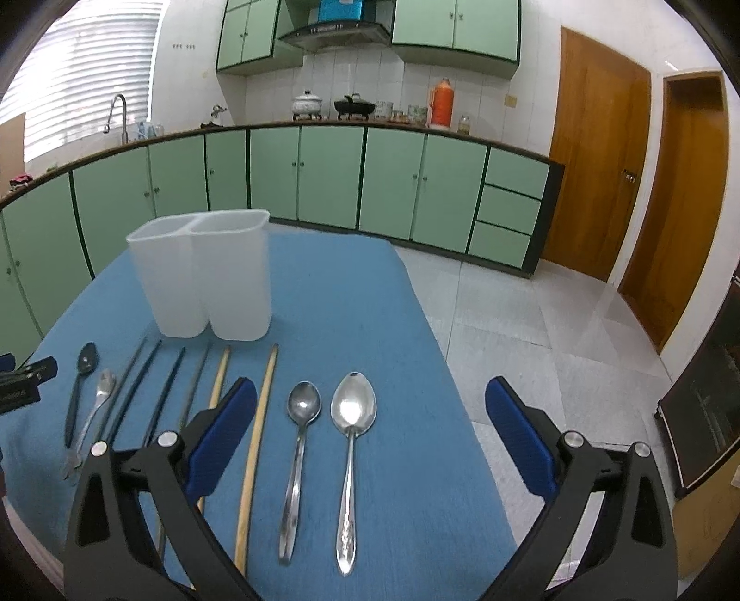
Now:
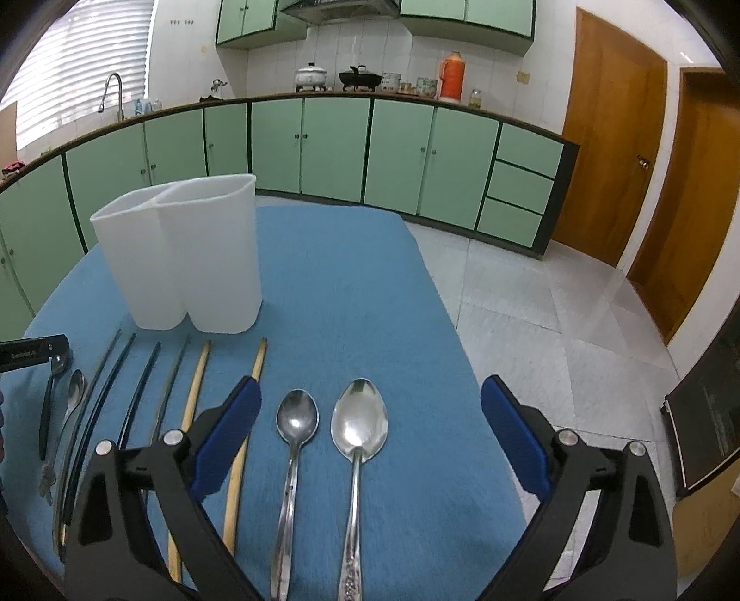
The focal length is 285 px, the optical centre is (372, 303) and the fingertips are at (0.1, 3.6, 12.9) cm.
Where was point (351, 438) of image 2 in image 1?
[347, 418]
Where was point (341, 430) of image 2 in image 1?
[338, 411]
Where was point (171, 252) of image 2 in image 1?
[201, 272]
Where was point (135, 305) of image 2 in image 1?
[161, 316]
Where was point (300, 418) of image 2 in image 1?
[307, 402]
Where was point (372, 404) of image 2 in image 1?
[363, 391]
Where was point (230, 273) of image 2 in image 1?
[249, 290]
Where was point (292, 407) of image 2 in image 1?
[300, 394]
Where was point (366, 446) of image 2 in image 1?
[359, 424]
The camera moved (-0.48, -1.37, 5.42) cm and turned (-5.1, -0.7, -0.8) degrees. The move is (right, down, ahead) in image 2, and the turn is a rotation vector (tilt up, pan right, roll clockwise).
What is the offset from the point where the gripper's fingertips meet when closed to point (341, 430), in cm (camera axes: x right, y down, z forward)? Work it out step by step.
Same point in image 1: (338, 411)
Lens distortion: small
With the camera's turn undone = (338, 411) rotated by (5.1, 0.7, 0.8) degrees = (341, 382)
Parallax in y = 382 − 430 = -48 px
Pixels from centre = 382 − 303 = 79 px
Depth = (focal length × move down − pixels from centre × move ahead) / parallax = (285 × (-1.37) − 79 × 5.42) / (-48) = (-390.45 − 428.18) / (-48) = -818.63 / (-48) = 17.1 cm
Right of the camera ≈ -2.0 cm
Down from the camera ≈ 8.2 cm
From the fingertips = (right, down, depth) − fingertips = (-2.0, 8.2, 17.1) − (0.1, 3.6, 12.9) = (-2.1, 4.6, 4.2) cm
Between the fingers? no
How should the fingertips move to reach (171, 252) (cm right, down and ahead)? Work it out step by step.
Same point in image 1: (201, 272)
Lens distortion: too large to triangulate
Depth by eye ≈ 17.1 cm
Right of the camera ≈ -14.9 cm
Down from the camera ≈ -3.8 cm
From the fingertips = (right, down, depth) − fingertips = (-14.9, -3.8, 17.1) − (0.1, 3.6, 12.9) = (-15.0, -7.4, 4.2) cm
Between the fingers? no
